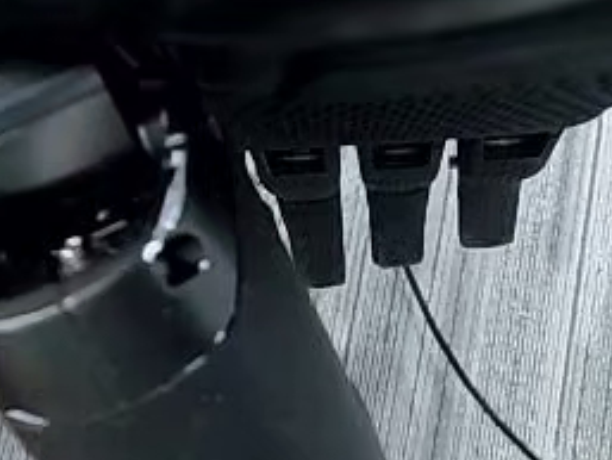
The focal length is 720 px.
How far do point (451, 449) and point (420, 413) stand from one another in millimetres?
36

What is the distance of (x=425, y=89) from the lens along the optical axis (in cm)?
6.7

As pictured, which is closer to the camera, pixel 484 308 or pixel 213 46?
pixel 213 46

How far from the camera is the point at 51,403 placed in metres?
0.069

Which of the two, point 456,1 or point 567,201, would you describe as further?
point 567,201

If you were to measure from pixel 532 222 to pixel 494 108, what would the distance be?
539 millimetres

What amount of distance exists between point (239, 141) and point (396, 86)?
2.1 cm

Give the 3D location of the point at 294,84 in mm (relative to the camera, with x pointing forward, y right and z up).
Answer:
(66, -1, 12)

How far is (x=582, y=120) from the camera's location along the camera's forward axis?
0.266 feet

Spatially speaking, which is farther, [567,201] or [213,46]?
[567,201]

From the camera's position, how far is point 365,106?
72mm

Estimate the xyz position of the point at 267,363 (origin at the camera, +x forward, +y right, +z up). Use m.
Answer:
(0.074, -0.004, -0.014)

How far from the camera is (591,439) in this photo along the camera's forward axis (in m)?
0.530

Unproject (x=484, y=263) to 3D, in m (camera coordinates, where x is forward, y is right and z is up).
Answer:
(0.581, 0.144, -0.028)

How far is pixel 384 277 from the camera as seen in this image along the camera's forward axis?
1.931 feet

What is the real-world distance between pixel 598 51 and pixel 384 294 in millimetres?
530

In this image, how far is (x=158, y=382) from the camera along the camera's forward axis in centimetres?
6.9

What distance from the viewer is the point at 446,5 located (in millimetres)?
53

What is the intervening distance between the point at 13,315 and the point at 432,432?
51.8 centimetres

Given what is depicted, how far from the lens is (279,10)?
5.4cm
